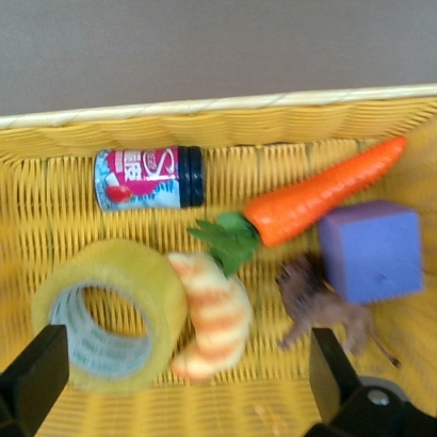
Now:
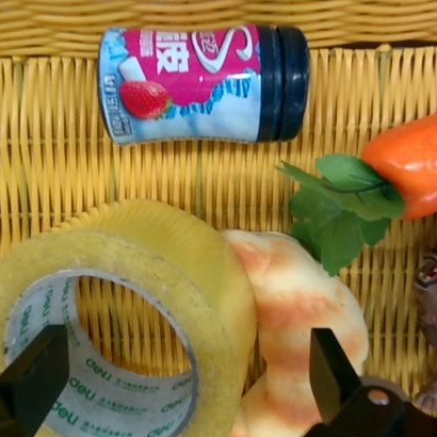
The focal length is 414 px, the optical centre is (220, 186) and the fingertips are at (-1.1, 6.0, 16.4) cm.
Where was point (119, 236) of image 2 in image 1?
[108, 265]
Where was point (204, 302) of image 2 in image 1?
[152, 298]
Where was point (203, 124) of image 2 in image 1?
[150, 203]
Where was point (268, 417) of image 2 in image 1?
[196, 357]
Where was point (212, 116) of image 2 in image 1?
[155, 200]
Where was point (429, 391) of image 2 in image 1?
[285, 341]
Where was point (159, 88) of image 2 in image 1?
[126, 189]
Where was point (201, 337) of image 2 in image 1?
[151, 316]
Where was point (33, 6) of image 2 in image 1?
[56, 141]
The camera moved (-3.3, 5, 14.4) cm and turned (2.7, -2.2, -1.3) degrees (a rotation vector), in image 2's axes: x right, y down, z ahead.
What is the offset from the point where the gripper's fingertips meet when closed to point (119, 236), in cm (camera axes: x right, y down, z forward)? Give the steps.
Same point in image 1: (108, 265)
Lens distortion: small
Without the rotation = (108, 265) rotated by (-2.7, 2.2, 1.3) degrees = (122, 282)
Disparity in y = 282 − 236 = 46 px
Pixels from centre = 282 − 186 = 96 px
Depth = (focal length × move down − pixels from centre × move ahead) / disparity = (414 × 5 − 96 × 14.4) / 46 = (2070 − 1382.4) / 46 = 687.6 / 46 = 14.9 cm
Right of the camera = (x − centre x) × depth / focal length = (119 − 220) × 14.9 / 414 = -3.6 cm
Down from the camera = (y − centre y) × depth / focal length = (236 − 186) × 14.9 / 414 = 1.8 cm
From the fingertips = (right, down, depth) − fingertips = (-3.6, 1.8, 14.9) − (-1.1, 6.0, 16.4) = (-2.5, -4.2, -1.5) cm
If I closed now, would that point be between the fingertips? no
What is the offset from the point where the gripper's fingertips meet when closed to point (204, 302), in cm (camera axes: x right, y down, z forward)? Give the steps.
Same point in image 1: (152, 298)
Lens distortion: small
Without the rotation = (152, 298) rotated by (-2.7, 2.2, 1.3) degrees = (165, 317)
Disparity in x = 165 − 204 = -39 px
Pixels from centre = 165 − 220 = -55 px
Depth = (focal length × move right − pixels from centre × move ahead) / disparity = (414 × (-3.3) − (-55) × 14.4) / (-39) = (-1366.2 − (-792)) / (-39) = -574.2 / (-39) = 14.7 cm
Right of the camera = (x − centre x) × depth / focal length = (204 − 220) × 14.7 / 414 = -0.6 cm
Down from the camera = (y − centre y) × depth / focal length = (302 − 186) × 14.7 / 414 = 4.1 cm
From the fingertips = (right, down, depth) − fingertips = (-0.6, 4.1, 14.7) − (-1.1, 6.0, 16.4) = (0.5, -1.9, -1.7) cm
If I closed now, would that point be between the fingertips? no
